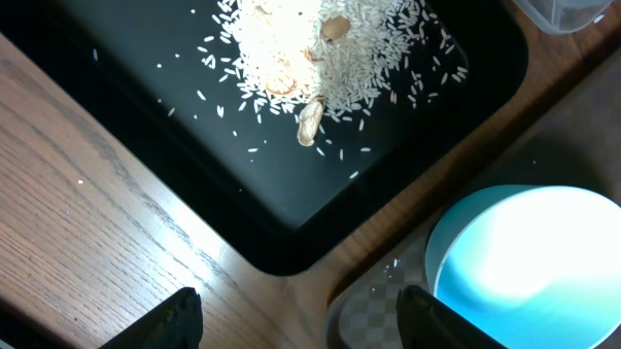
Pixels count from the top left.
How far would the fingers have to move in a straight line to touch the black tray at (x=281, y=202)?
a. 245 millimeters b. 132 millimeters
b. 132 millimeters
